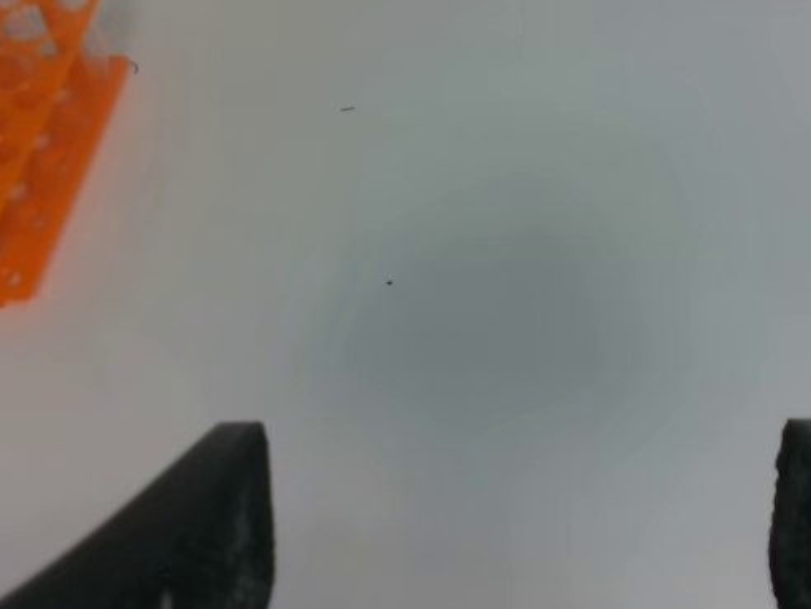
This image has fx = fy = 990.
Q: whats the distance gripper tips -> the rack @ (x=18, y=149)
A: My estimate: 39.5 centimetres.
